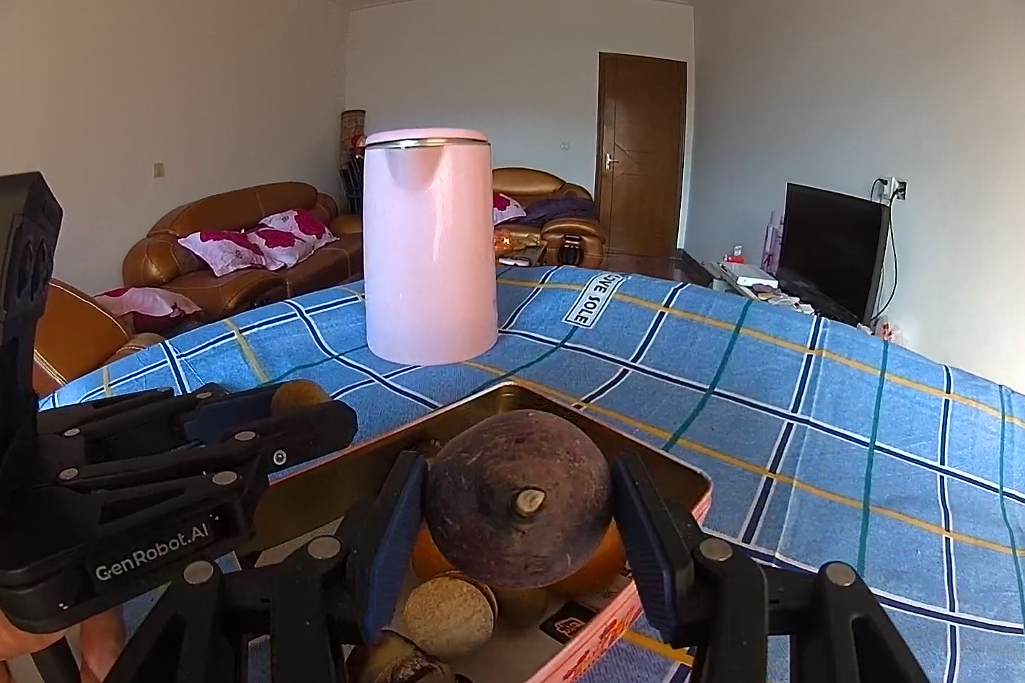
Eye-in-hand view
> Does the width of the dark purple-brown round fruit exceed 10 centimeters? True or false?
False
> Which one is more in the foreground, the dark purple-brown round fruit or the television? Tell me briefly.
Should be the dark purple-brown round fruit.
